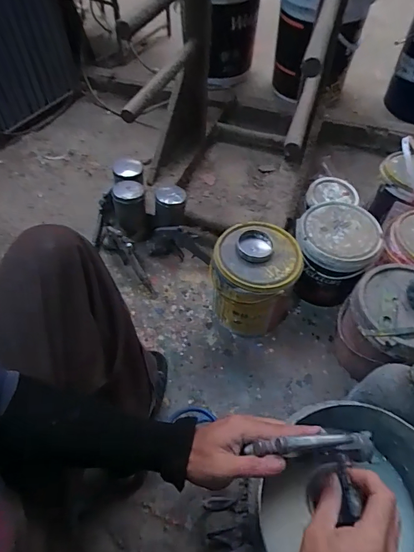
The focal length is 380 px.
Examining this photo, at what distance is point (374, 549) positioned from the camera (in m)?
0.310

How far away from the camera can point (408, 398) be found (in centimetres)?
56.6

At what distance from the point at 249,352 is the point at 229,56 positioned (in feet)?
4.095

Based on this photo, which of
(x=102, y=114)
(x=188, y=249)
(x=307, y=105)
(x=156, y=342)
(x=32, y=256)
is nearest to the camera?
(x=32, y=256)

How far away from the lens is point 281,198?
113.5 centimetres

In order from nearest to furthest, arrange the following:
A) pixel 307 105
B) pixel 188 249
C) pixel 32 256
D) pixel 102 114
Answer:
pixel 32 256 < pixel 307 105 < pixel 188 249 < pixel 102 114

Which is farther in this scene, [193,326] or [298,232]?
[193,326]

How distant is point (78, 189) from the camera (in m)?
1.187

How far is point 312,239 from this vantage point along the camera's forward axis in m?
0.829

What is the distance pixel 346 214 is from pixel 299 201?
0.175 metres

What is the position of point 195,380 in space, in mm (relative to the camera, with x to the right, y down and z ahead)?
(-27, 233, 848)

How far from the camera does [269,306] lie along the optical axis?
78.5 centimetres

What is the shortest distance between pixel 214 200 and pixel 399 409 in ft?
2.616

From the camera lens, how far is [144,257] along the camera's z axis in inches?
41.18

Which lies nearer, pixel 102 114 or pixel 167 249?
pixel 167 249

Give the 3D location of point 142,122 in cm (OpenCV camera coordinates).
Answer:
(-24.4, -58.3, 143.8)

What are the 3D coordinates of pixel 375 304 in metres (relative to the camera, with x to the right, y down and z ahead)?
(0.322, 0.054, 0.724)

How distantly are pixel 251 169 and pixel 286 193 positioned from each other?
22.9 centimetres

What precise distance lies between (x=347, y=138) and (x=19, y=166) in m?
1.139

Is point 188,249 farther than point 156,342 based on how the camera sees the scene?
Yes

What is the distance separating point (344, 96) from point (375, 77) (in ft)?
0.472

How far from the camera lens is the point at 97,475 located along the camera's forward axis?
685 millimetres

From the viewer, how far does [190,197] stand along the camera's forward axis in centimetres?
117.8
